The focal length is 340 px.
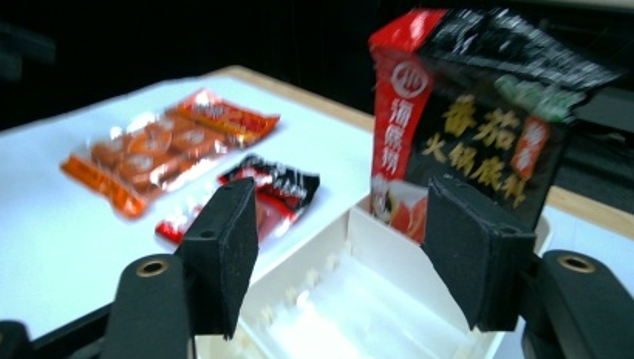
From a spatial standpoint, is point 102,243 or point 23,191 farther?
point 23,191

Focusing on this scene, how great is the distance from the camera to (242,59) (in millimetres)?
1608

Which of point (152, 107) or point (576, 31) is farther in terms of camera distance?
point (576, 31)

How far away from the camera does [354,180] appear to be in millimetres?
419

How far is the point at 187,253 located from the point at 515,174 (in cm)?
18.1

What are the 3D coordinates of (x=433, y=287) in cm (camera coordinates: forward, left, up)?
(26.4, -9.1, -8.4)

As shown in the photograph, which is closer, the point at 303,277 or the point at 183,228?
the point at 303,277

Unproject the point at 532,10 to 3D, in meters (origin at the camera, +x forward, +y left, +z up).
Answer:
(0.899, -0.579, 0.455)

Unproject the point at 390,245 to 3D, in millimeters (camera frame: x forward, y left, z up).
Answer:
(280, -61, -55)

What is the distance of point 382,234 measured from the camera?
28.1 centimetres

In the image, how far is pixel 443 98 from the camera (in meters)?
0.22

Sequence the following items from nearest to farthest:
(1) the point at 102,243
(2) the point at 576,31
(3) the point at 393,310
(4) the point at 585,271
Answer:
1. (4) the point at 585,271
2. (3) the point at 393,310
3. (1) the point at 102,243
4. (2) the point at 576,31

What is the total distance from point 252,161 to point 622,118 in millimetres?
1625

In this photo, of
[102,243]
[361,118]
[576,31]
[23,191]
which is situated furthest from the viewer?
[576,31]

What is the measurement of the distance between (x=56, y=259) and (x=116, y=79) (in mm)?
1099

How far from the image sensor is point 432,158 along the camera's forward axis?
23.5 cm

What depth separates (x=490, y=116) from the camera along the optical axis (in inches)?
7.58

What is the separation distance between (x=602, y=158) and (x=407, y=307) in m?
1.89

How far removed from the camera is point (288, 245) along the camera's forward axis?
33.6 cm

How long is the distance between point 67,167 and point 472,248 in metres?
0.51

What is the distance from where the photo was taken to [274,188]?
38.8 centimetres

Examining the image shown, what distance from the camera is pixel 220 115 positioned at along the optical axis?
0.54 metres

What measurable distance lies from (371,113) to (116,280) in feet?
5.47
